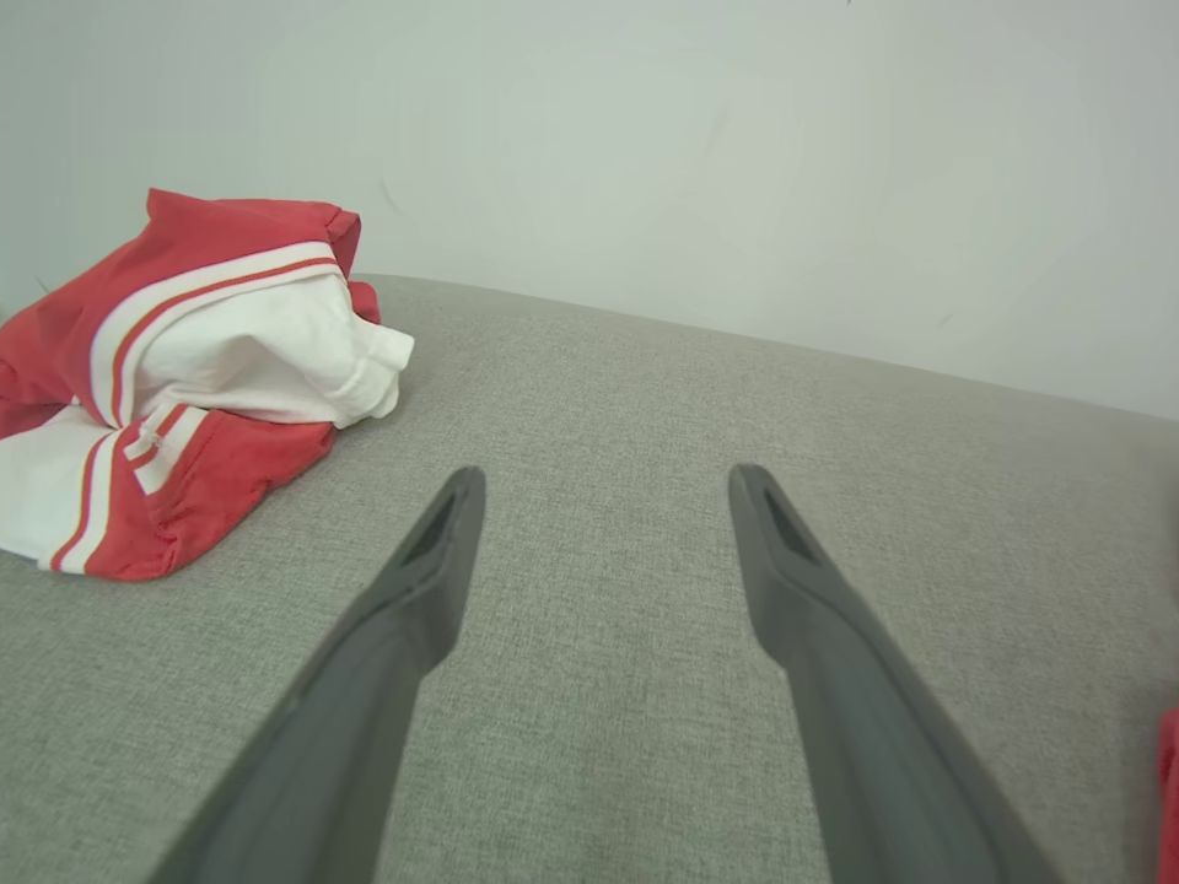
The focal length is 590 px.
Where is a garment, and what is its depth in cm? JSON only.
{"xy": [165, 388], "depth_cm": 23.5}
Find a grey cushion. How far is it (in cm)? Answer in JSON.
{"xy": [39, 701], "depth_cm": 17.7}
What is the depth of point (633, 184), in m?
0.567
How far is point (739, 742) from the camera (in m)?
0.187
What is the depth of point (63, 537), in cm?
21.4
